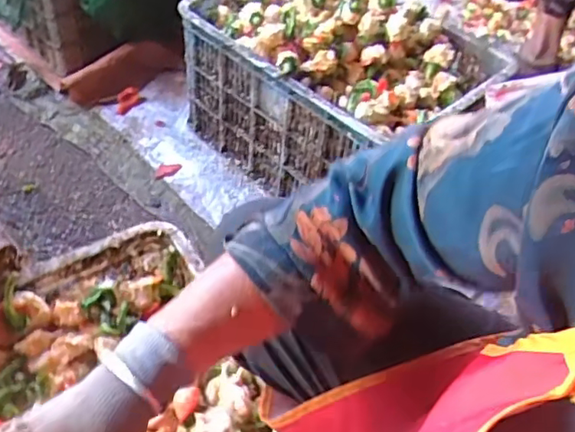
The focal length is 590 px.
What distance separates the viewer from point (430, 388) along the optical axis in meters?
0.459

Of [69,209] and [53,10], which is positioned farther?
[53,10]

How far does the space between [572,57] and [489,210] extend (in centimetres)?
137.5

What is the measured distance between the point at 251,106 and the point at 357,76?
0.205 meters

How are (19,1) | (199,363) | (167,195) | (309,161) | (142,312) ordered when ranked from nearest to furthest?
(199,363), (142,312), (309,161), (167,195), (19,1)

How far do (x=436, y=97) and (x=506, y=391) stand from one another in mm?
768

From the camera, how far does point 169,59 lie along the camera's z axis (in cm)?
143.2

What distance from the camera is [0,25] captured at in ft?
4.413

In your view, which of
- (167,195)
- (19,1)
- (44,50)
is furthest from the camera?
(44,50)

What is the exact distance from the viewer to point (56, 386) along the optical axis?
583 millimetres

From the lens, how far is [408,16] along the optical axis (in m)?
1.032

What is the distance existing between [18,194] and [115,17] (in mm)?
486

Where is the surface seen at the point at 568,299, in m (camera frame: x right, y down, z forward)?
(0.125, 0.037, 0.272)

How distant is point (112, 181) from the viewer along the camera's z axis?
1.146 m

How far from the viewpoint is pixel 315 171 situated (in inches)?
40.32

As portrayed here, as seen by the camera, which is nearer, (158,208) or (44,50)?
(158,208)

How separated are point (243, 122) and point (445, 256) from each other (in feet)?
2.659

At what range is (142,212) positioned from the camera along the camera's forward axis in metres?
1.107

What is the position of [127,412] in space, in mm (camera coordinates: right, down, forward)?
(-93, 114, 336)

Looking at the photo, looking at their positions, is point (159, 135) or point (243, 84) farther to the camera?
point (159, 135)

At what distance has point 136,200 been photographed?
1116mm

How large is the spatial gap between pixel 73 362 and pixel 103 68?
83.9 cm

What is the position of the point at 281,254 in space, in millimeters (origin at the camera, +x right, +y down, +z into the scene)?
(-4, 25, 381)
